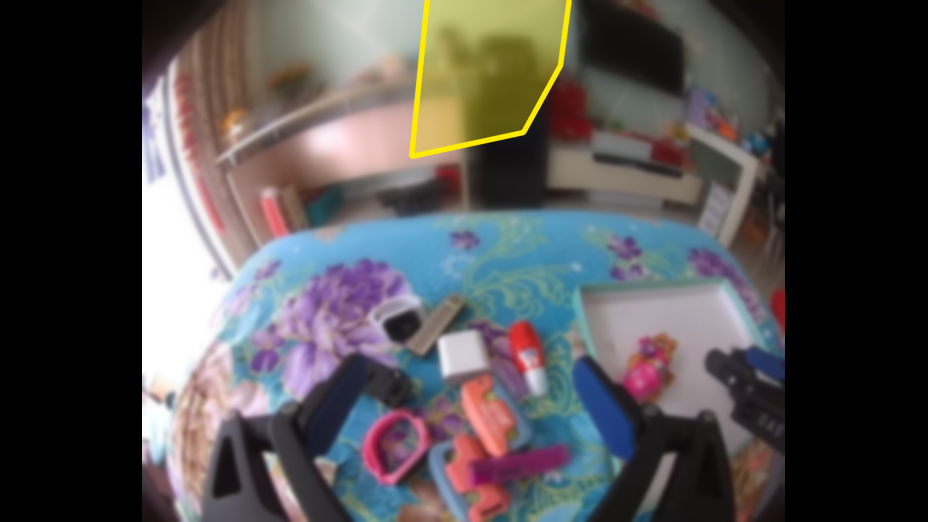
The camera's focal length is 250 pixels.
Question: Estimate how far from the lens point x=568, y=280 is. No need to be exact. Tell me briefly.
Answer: 290 mm or so.

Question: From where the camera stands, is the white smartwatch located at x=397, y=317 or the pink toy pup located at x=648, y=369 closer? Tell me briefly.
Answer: The pink toy pup sits closer.

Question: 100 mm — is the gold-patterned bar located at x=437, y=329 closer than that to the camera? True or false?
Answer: False

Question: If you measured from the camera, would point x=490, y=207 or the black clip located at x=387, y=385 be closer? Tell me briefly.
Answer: Closer: the black clip located at x=387, y=385

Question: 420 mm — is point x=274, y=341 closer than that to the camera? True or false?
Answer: True

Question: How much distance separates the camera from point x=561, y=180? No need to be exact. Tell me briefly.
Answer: 1203 mm.

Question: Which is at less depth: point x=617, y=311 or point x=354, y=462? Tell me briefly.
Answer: Closer: point x=354, y=462

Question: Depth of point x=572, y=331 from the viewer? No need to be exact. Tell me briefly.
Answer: Point x=572, y=331 sits about 240 mm away.

